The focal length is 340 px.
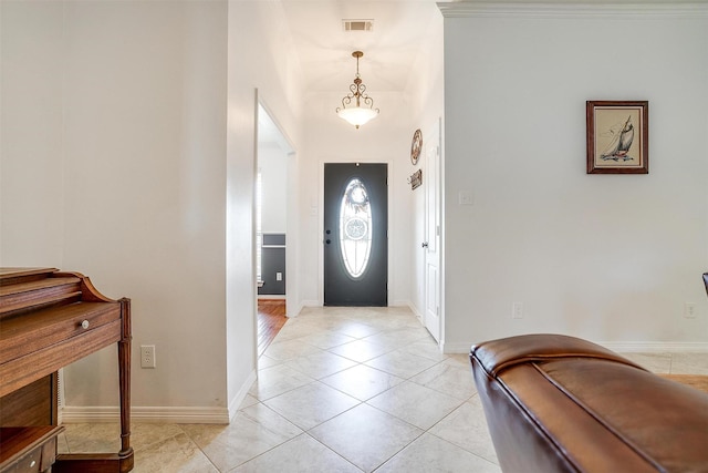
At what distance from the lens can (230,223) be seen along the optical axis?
6.18 feet

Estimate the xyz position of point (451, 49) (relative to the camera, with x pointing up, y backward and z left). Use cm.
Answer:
(153, -280, -80)

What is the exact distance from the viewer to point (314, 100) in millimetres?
4613

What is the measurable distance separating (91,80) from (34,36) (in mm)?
276

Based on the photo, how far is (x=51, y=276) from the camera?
135 cm

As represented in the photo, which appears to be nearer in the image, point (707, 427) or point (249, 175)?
point (707, 427)

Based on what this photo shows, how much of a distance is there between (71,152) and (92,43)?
0.58 metres

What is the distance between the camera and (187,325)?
1.80 meters

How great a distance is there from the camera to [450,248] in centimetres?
281

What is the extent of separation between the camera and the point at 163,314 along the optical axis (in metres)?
1.80

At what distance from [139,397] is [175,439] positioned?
33 centimetres

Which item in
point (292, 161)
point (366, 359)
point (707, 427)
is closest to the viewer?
point (707, 427)

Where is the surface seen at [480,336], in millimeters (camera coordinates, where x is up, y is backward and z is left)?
(-820, -2811, -1043)

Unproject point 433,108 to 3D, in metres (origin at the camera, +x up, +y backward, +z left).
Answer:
(1.22, -3.24, -0.75)

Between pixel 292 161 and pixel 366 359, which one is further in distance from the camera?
pixel 292 161

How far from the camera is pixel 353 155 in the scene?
4.64m

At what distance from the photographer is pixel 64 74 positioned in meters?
1.78

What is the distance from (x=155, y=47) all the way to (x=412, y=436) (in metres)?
2.39

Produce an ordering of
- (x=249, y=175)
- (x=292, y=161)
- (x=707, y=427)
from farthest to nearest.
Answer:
(x=292, y=161) → (x=249, y=175) → (x=707, y=427)

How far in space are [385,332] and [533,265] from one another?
1.51 meters

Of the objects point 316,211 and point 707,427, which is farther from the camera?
point 316,211

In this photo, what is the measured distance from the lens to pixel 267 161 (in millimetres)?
5582

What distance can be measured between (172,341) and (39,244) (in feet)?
2.66
